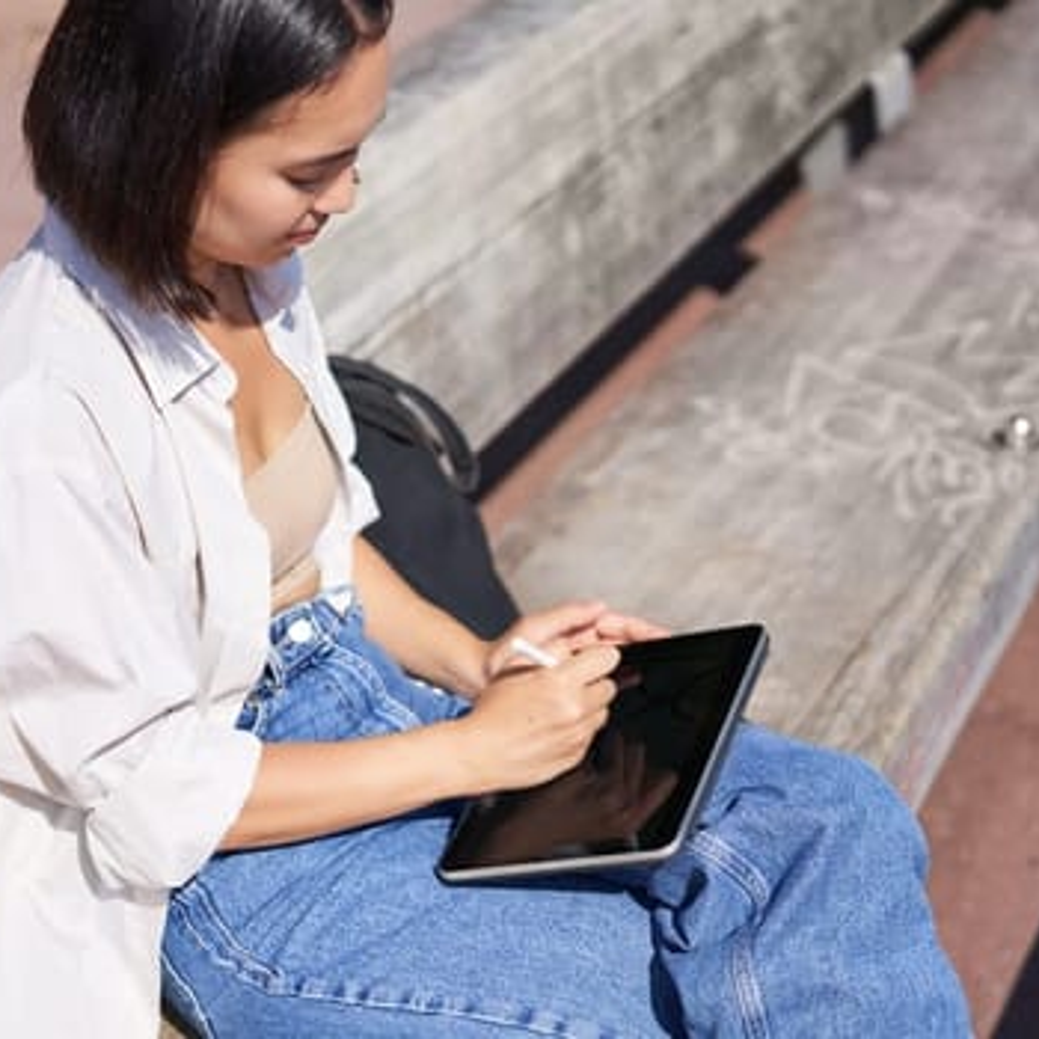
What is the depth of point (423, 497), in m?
2.805
